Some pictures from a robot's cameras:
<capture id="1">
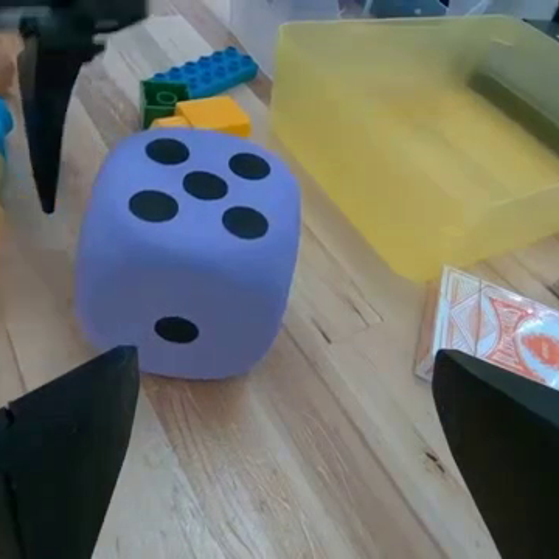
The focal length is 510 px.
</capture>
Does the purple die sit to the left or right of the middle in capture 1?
left
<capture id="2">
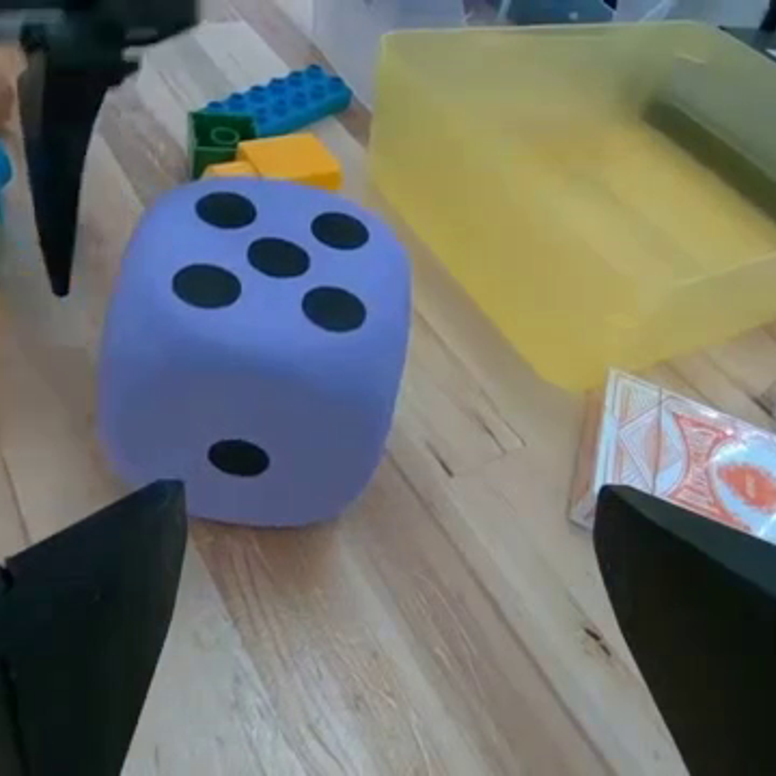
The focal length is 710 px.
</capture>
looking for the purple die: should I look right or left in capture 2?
left
